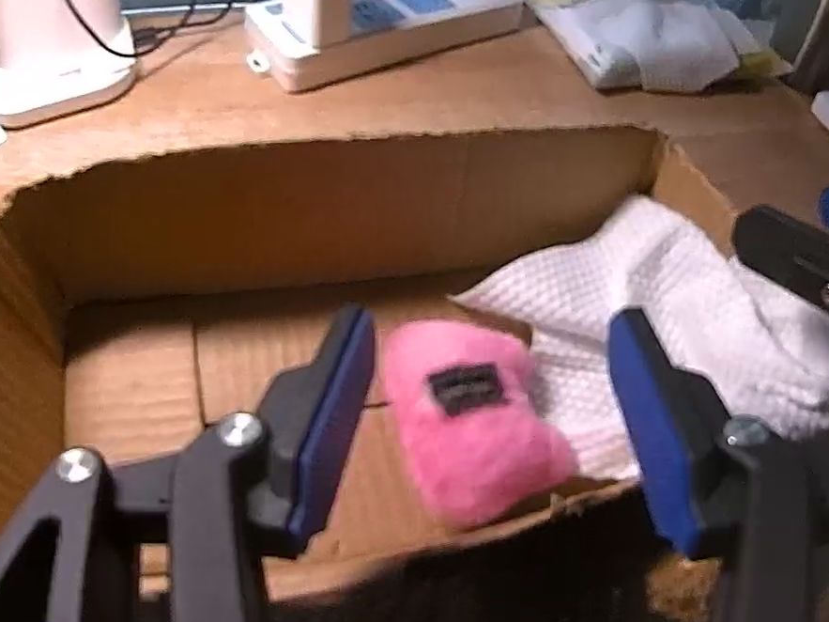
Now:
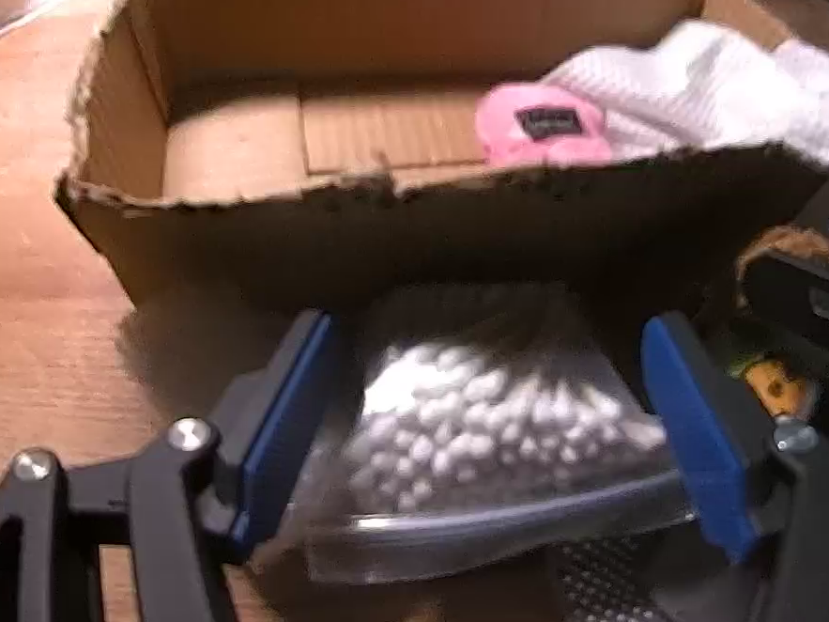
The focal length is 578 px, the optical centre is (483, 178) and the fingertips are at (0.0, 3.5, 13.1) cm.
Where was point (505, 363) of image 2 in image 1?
out of view
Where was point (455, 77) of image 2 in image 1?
[367, 287]
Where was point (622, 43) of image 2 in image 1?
[557, 237]
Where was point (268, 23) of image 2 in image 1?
[152, 251]
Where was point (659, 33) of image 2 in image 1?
[603, 213]
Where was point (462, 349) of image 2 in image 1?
out of view
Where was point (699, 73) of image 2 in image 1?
[645, 276]
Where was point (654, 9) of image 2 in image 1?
[597, 187]
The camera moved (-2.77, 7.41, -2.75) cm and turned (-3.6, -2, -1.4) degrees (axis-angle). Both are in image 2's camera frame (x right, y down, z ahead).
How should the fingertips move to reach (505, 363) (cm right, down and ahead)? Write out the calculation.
Same point in image 1: out of view, so can't triangulate
Depth ≈ 12.4 cm
Right of the camera = (x − centre x) × depth / focal length = (505 − 483) × 12.4 / 578 = 0.5 cm
Down from the camera = (y − centre y) × depth / focal length = (363 − 178) × 12.4 / 578 = 4.0 cm
Offset = (right, down, depth) − fingertips = (0.5, 4.0, 12.4) − (0.0, 3.5, 13.1) = (0.5, 0.5, -0.7) cm
Would closing now pinch that exact spot? yes
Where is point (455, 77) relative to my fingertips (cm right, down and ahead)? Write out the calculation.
Same point in image 1: (367, 287)
Lens distortion: small
With the camera's turn undone = (367, 287) rotated by (3.6, 2, 1.4) degrees = (387, 247)
Shift in y = 247 − 77 = 170 px
Pixels from centre = 247 − 178 = 69 px
Depth = (focal length × move down − pixels from centre × move ahead) / shift = (578 × 7.41 − 69 × (-2.75)) / 170 = (4282.98 − (-189.75)) / 170 = 4472.73 / 170 = 26.3 cm
Right of the camera = (x − centre x) × depth / focal length = (455 − 483) × 26.3 / 578 = -1.3 cm
Down from the camera = (y − centre y) × depth / focal length = (77 − 178) × 26.3 / 578 = -4.6 cm
Offset = (right, down, depth) − fingertips = (-1.3, -4.6, 26.3) − (0.0, 3.5, 13.1) = (-1.3, -8.1, 13.2) cm
Would closing now pinch that exact spot? no
